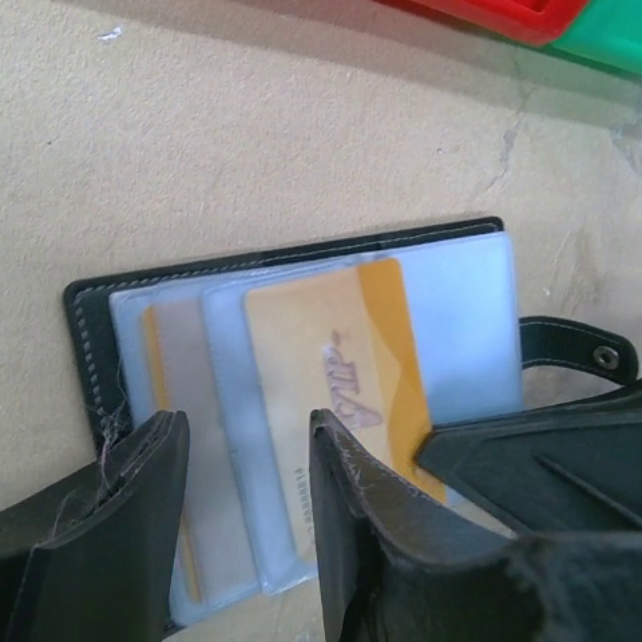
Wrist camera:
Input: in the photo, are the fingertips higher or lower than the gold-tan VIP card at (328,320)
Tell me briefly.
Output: The fingertips are lower in the photo.
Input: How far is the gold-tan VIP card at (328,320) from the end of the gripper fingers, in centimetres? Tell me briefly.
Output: Measured from the fingertips, the gold-tan VIP card at (328,320) is 4.4 centimeters away.
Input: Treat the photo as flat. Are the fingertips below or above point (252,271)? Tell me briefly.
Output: In the photo, the fingertips are below point (252,271).
